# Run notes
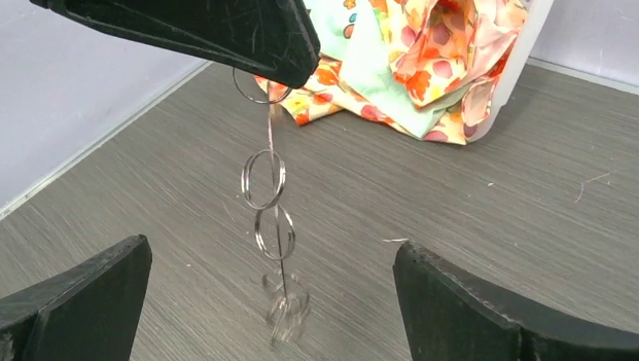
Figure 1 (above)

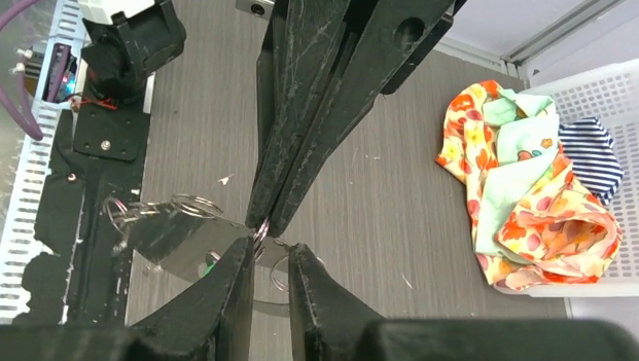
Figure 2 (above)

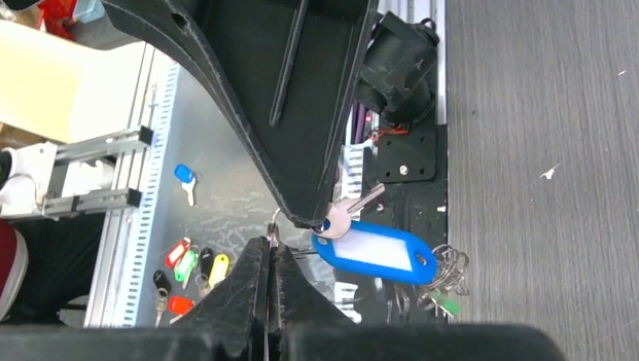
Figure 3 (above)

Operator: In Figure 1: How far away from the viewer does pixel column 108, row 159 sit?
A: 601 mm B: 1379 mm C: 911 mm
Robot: A
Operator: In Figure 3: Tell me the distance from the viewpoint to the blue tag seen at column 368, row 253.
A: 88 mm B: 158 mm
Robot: B
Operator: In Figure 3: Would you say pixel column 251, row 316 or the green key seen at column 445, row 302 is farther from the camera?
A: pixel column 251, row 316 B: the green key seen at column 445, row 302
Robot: B
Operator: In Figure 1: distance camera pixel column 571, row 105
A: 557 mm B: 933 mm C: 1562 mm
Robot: A
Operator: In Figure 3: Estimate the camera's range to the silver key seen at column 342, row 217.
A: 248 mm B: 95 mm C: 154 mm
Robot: C
